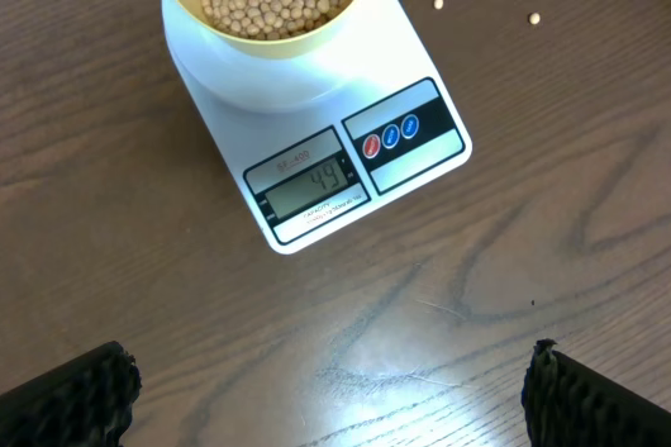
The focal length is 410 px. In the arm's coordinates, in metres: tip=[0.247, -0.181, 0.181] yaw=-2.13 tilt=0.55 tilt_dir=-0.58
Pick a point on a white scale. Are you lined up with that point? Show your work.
White scale: pixel (327, 157)
Where the gripper would land: (329, 303)
Offset right in the picture ≈ -0.003 m
Offset up in the picture ≈ 0.096 m
Picture right, in the arm's axes = (cos(yaw), sin(yaw)) = (cos(-2.13), sin(-2.13)) = (-0.531, -0.848)
Picture up, in the arm's axes = (-sin(yaw), cos(yaw)) = (0.848, -0.531)
Move = offset right × picture right + offset up × picture up = -0.003 × (-0.531, -0.848) + 0.096 × (0.848, -0.531) = (0.083, -0.048) m
Target = tip + move = (0.247, -0.181) + (0.083, -0.048) = (0.330, -0.229) m
Distance to move = √(0.083² + (-0.048)²) = 0.096 m
Lined up (within 0.02 m)? 0.096 ≥ 0.02, so no
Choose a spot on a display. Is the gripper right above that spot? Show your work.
Display: pixel (322, 181)
Where the gripper would land: (329, 303)
Offset right in the picture ≈ -0.006 m
Offset up in the picture ≈ 0.080 m
Picture right, in the arm's axes = (cos(yaw), sin(yaw)) = (cos(-2.13), sin(-2.13)) = (-0.531, -0.848)
Picture up, in the arm's axes = (-sin(yaw), cos(yaw)) = (0.848, -0.531)
Move = offset right × picture right + offset up × picture up = -0.006 × (-0.531, -0.848) + 0.080 × (0.848, -0.531) = (0.071, -0.037) m
Target = tip + move = (0.247, -0.181) + (0.071, -0.037) = (0.318, -0.218) m
Distance to move = √(0.071² + (-0.037)²) = 0.080 m
Lined up (within 0.02 m)? 0.080 ≥ 0.02, so no
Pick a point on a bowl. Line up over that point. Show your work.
Bowl: pixel (288, 48)
Where the gripper would land: (329, 303)
Offset right in the picture ≈ -0.025 m
Offset up in the picture ≈ 0.144 m
Picture right, in the arm's axes = (cos(yaw), sin(yaw)) = (cos(-2.13), sin(-2.13)) = (-0.531, -0.848)
Picture up, in the arm's axes = (-sin(yaw), cos(yaw)) = (0.848, -0.531)
Move = offset right × picture right + offset up × picture up = -0.025 × (-0.531, -0.848) + 0.144 × (0.848, -0.531) = (0.135, -0.055) m
Target = tip + move = (0.247, -0.181) + (0.135, -0.055) = (0.382, -0.236) m
Distance to move = √(0.135² + (-0.055)²) = 0.146 m
Lined up before moving (within 0.02 m)? 0.146 ≥ 0.02, so no
